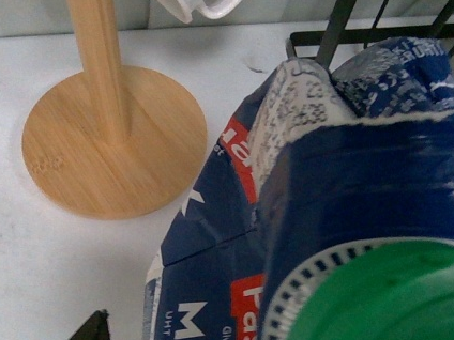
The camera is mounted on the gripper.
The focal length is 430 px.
**Suppose the image were accidentally flipped top-to-bottom. On which side of centre would the wooden mug tree at (115, 138) then be, right or left?**
left

**Looking through the wrist camera, on which side of the gripper would you not find the wooden mug tree at (115, 138): left or right?**
right

